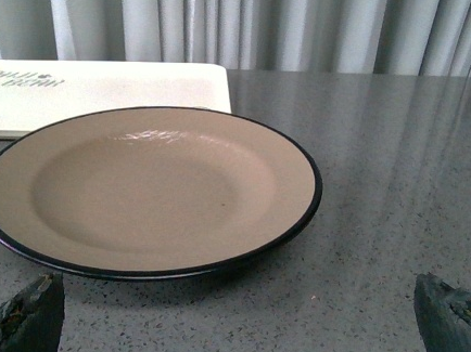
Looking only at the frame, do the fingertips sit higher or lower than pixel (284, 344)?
Higher.
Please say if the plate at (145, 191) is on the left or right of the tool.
Left.
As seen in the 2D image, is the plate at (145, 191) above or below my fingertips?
Above.
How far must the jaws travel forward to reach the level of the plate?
205 mm.
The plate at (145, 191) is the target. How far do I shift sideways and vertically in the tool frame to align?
Left by 45 mm / down by 94 mm.
